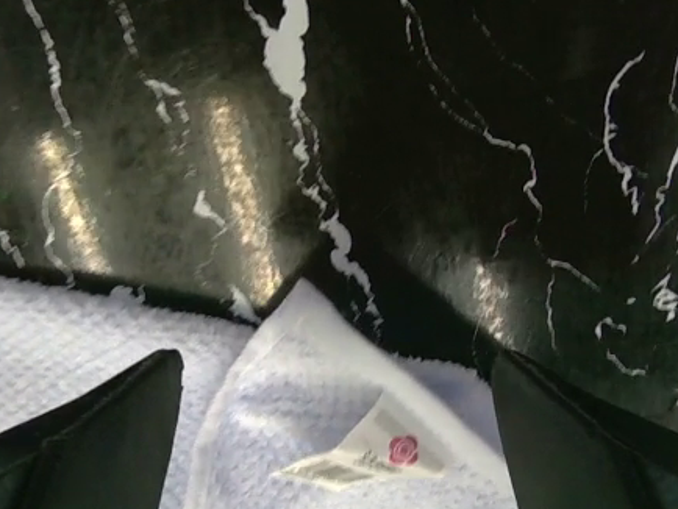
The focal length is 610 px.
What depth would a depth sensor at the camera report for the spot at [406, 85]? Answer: 16 cm.
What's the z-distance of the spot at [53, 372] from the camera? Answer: 21 cm.
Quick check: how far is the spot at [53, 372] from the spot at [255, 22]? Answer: 14 cm.
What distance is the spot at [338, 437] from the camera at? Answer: 18 cm.
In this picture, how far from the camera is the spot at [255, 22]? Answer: 16 cm.
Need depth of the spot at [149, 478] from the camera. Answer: 12 cm.
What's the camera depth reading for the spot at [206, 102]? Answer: 17 cm.
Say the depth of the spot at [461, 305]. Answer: 18 cm.
